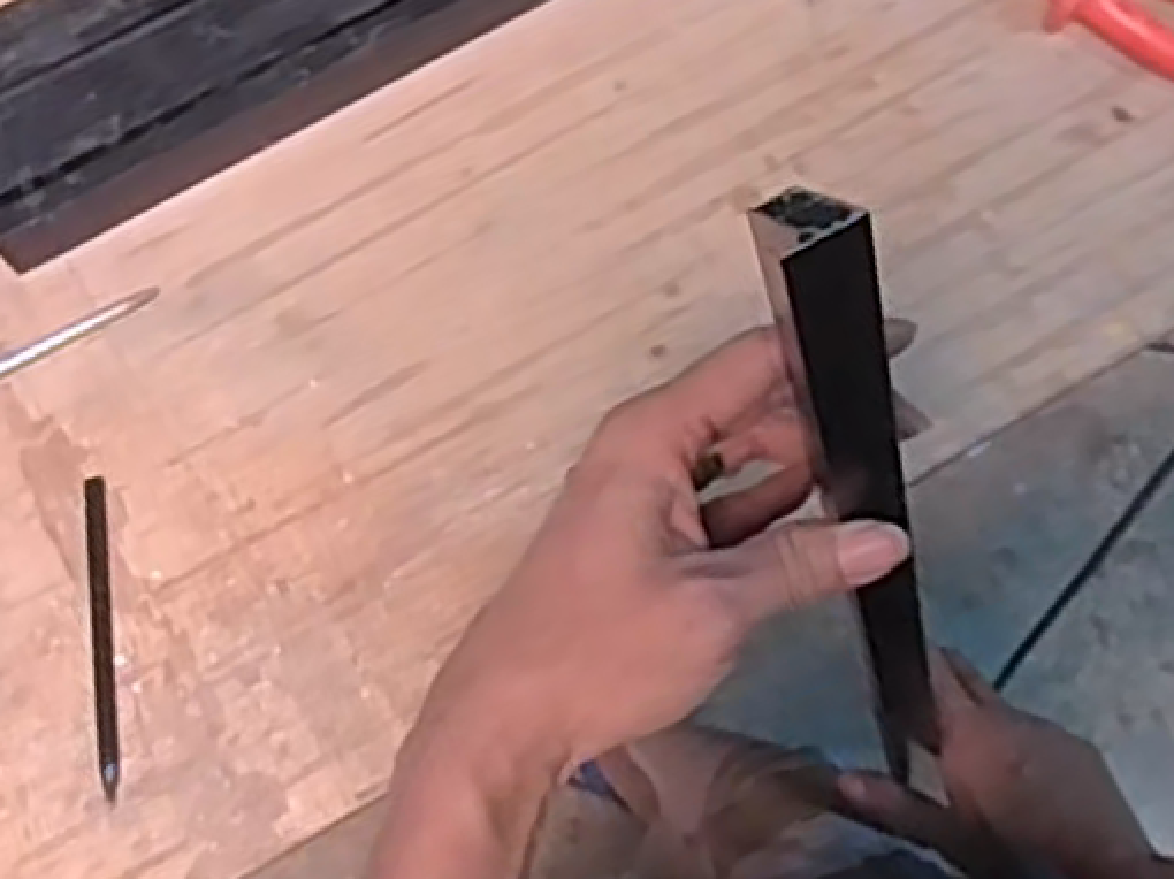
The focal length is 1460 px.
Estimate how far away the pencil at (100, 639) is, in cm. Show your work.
Opposite edges: (94, 476), (110, 802)
Real span across the view ≈ 14.3 cm
Span in the image = √((110 − 94)² + (802 − 476)²) = 326 px
Distance = focal length × real span / span in the image = 1460 × 14.3 / 326 = 64.0 cm
